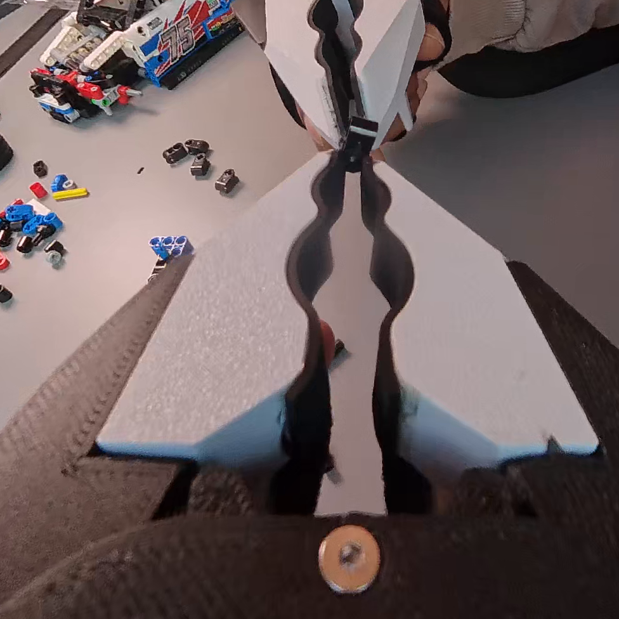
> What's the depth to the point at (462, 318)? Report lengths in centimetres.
8.2 cm
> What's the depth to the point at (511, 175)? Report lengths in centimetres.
26.8 cm
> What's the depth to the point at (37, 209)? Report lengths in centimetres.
34.5 cm
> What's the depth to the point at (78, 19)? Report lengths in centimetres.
39.5 cm
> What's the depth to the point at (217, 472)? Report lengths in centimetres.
6.8 cm
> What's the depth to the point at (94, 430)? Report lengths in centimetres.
7.3 cm
